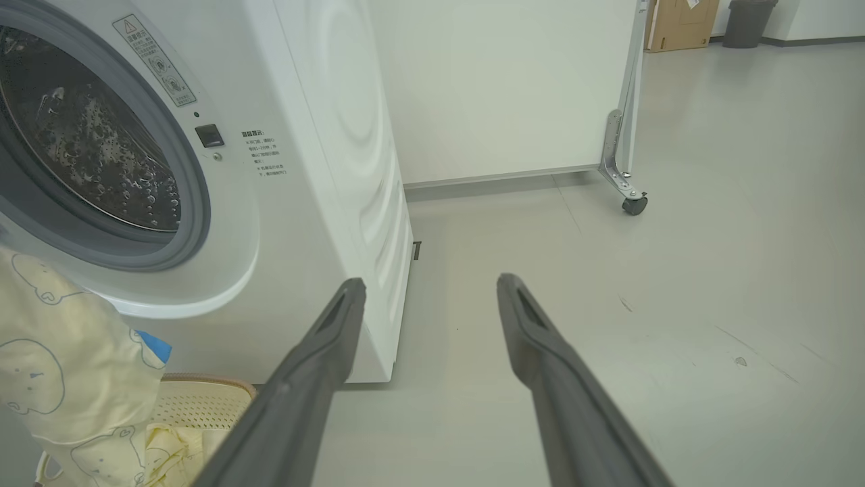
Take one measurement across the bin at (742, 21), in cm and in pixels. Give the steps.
Actual size ≈ 25.8 cm
Edge pixels: (728, 19), (765, 26)
Size in pixels = √((765 − 728)² + (26 − 19)²) = 38 px
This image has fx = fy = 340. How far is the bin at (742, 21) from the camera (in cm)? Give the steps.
Depth = focal length × actual size / size in pixels = 340 × 25.8 / 38 = 230.8 cm
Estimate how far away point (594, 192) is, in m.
0.996
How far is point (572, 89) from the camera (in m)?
0.869
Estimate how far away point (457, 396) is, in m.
0.558
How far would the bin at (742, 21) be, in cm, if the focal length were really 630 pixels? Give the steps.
Depth = focal length × actual size / size in pixels = 630 × 25.8 / 38 = 427.7 cm
